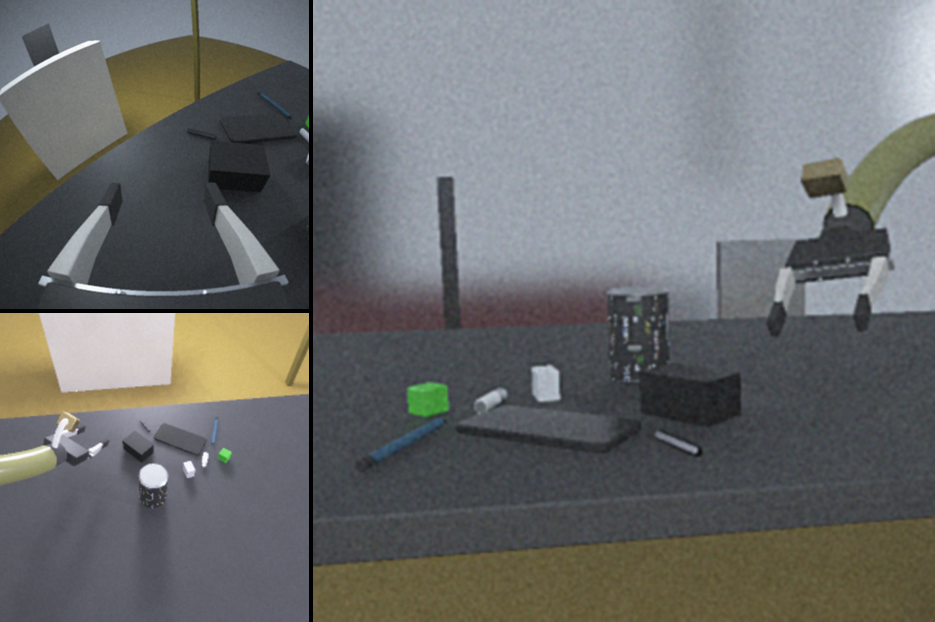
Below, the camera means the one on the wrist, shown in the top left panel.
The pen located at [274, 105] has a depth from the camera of 0.355 metres.
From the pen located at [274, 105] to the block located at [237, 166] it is 0.267 metres.
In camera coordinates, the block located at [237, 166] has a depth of 0.209 metres.
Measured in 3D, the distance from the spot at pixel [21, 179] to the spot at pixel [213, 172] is 2.086 metres.
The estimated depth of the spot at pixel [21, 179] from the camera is 1.609 metres.
